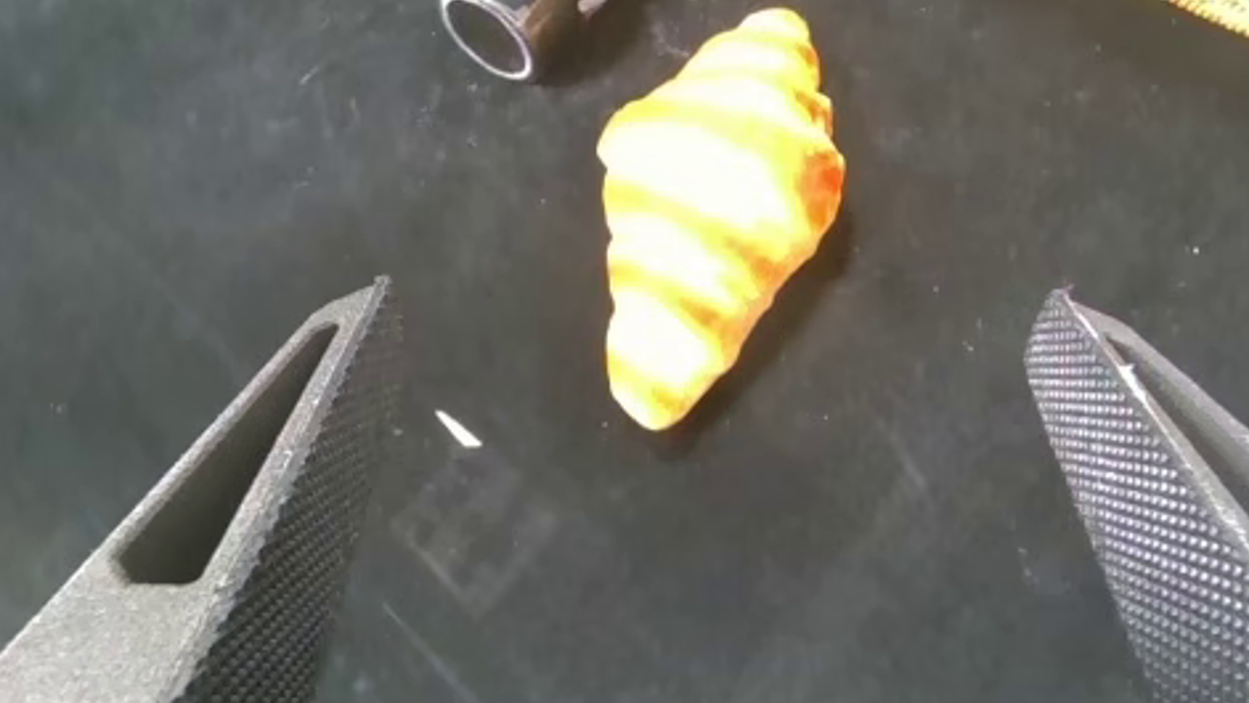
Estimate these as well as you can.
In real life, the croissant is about twelve centimetres long.
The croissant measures eight centimetres across.
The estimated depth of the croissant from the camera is twenty-seven centimetres.
